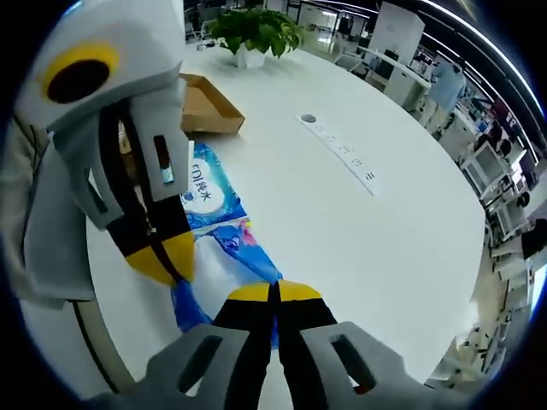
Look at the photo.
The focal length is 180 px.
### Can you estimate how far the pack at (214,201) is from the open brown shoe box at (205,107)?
0.288 metres

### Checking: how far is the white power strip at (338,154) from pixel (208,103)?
0.347 metres

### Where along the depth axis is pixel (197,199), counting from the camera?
0.236 metres

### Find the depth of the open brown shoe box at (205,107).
0.381 metres

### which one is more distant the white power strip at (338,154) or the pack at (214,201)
The white power strip

